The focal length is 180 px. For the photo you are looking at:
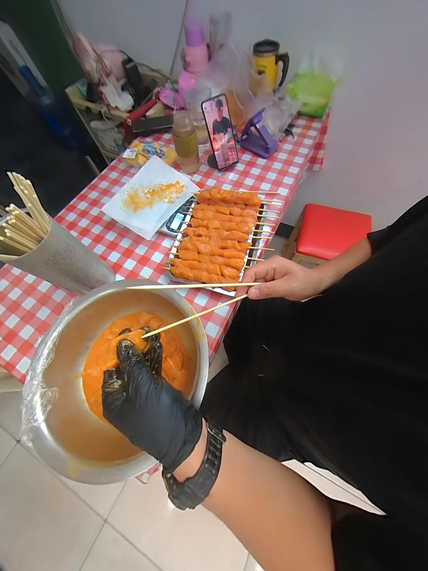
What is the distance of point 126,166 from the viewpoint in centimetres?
61.7

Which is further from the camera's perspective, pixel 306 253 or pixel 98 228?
pixel 306 253

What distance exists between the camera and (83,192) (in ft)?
1.93

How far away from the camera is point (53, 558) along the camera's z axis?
724 millimetres

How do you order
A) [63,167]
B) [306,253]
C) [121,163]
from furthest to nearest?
[63,167] → [306,253] → [121,163]

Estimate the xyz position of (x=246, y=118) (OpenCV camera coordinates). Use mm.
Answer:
(104, -529, 576)

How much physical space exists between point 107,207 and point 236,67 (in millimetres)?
489

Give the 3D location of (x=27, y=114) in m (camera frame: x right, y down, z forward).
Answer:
(-1.109, -1.021, 1.083)

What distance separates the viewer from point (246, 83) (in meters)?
0.52

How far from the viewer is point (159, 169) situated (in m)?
0.53

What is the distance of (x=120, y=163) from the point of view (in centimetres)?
62.0

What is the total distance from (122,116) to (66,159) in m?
0.79

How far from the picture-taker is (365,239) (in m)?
0.39

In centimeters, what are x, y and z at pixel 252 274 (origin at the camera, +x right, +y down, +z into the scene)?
(6.2, -1.7, 29.3)

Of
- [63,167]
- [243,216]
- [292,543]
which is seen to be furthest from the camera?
[63,167]

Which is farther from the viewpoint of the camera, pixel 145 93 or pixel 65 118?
pixel 65 118

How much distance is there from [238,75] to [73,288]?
68.5 centimetres

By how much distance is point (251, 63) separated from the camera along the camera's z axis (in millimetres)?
476

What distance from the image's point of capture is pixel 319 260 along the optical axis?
2.535 ft

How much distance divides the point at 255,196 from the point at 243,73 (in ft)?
1.12

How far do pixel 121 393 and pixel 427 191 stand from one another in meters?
1.11

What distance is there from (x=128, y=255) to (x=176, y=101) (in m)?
0.63

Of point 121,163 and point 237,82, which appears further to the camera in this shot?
point 121,163
